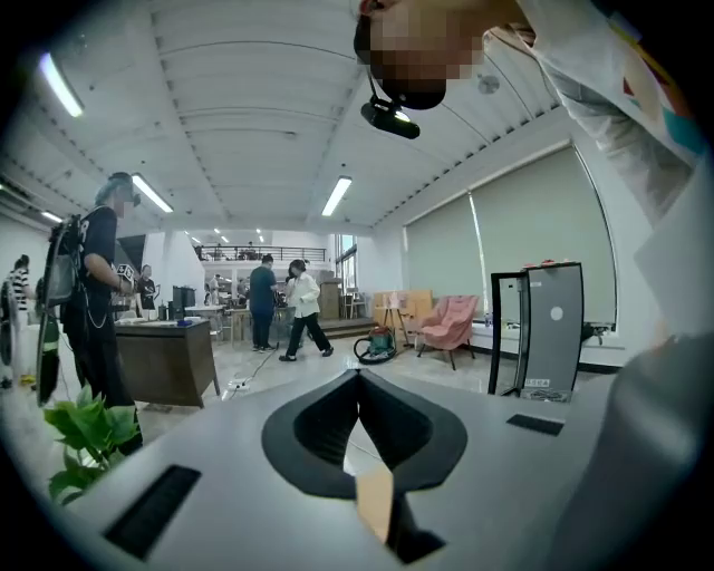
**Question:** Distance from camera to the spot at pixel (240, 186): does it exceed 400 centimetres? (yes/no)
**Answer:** No

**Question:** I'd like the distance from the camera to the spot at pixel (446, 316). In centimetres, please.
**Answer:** That's 231.9 centimetres.

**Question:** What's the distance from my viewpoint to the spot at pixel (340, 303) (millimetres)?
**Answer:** Estimated at 5096 millimetres.

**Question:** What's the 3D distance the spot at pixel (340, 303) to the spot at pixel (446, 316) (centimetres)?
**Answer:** About 331.4 centimetres, straight-line.

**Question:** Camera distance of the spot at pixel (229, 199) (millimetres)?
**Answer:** Around 2589 millimetres.

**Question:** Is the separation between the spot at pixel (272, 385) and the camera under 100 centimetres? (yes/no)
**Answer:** No

